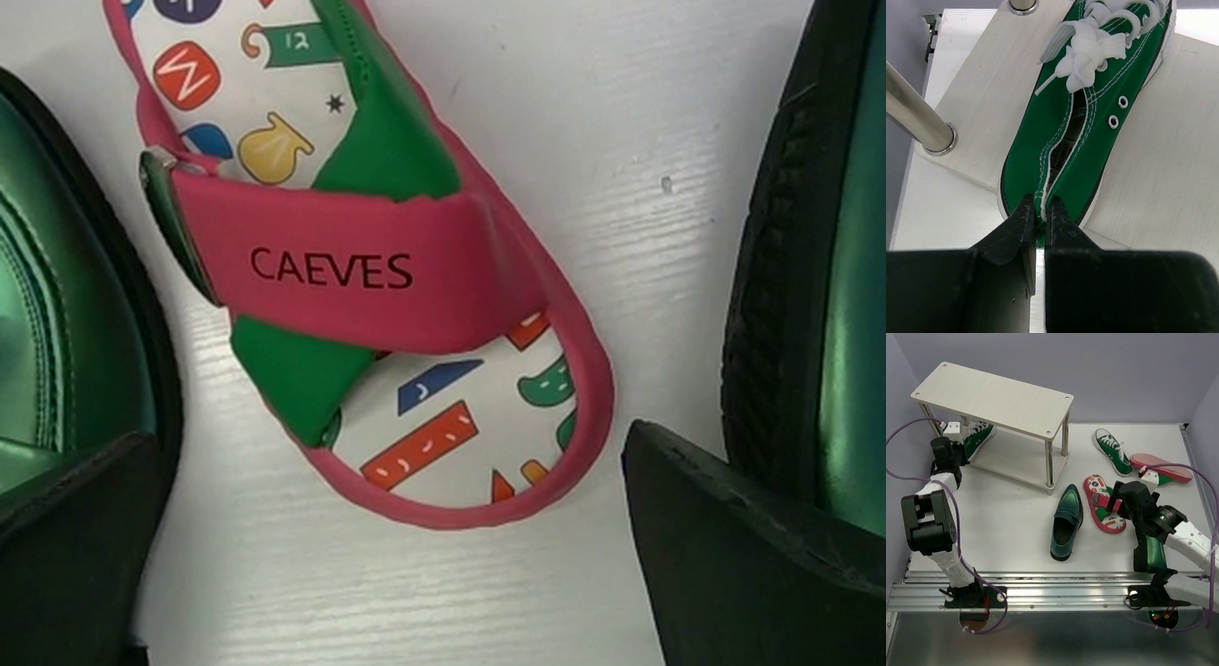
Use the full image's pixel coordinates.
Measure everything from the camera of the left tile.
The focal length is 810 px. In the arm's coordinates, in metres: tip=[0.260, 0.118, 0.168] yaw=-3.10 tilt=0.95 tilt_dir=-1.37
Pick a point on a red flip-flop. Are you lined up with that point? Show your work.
Red flip-flop: pixel (354, 236)
Going straight down, the gripper lands at: (479, 421)
Offset right in the picture ≈ -0.022 m
Offset up in the picture ≈ 0.050 m
Picture right, in the arm's axes = (cos(yaw), sin(yaw)) = (cos(-3.10), sin(-3.10)) = (-0.999, -0.042)
Picture up, in the arm's axes = (-sin(yaw), cos(yaw)) = (0.042, -0.999)
Move = offset right × picture right + offset up × picture up = -0.022 × (-0.999, -0.042) + 0.050 × (0.042, -0.999) = (0.024, -0.049) m
Goal = tip + move = (0.260, 0.118) + (0.024, -0.049) = (0.284, 0.069) m
Distance to move = √(0.024² + (-0.049)²) = 0.055 m
Lined up (within 0.02 m)? 0.055 ≥ 0.02, so no
